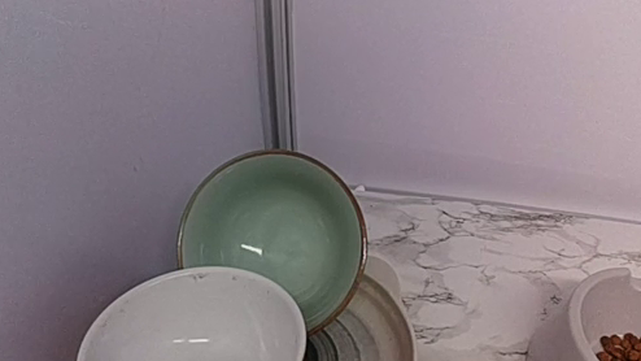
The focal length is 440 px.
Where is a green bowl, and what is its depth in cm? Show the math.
Location: (275, 216)
Opposite edges: (199, 188), (360, 271)
Size in the image = √((360 - 199)² + (271 - 188)²) = 181 px
Real size ≈ 11.5 cm
Depth = focal length · real size / size in the image = 440 · 11.5 / 181 = 28.0 cm
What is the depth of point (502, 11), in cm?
37.8
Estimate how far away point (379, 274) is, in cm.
34.3
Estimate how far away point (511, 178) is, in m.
0.46
